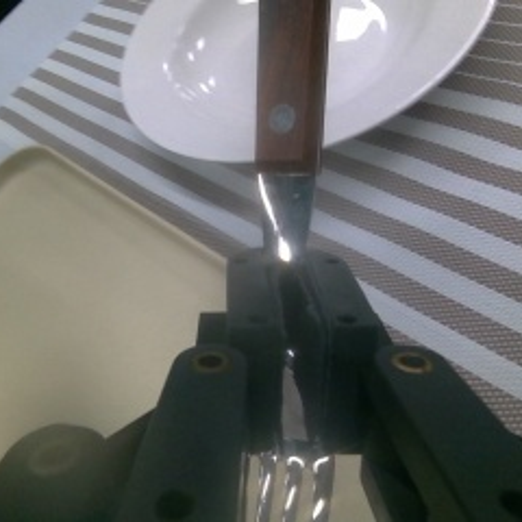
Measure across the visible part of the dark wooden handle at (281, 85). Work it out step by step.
Physical size ≈ 1.1 cm
Endpoints: (257, 85), (324, 87)
Size in the image = √((324 - 257)² + (87 - 85)²) = 67 px
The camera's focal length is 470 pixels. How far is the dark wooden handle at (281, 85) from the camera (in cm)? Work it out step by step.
Depth = focal length · physical size / size in the image = 470 · 1.1 / 67 = 7.7 cm
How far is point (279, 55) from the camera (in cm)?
7.7
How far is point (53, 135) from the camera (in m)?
0.34
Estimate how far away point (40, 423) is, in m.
0.23
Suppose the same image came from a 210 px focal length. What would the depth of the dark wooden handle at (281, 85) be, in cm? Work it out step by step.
Depth = focal length · physical size / size in the image = 210 · 1.1 / 67 = 3.4 cm
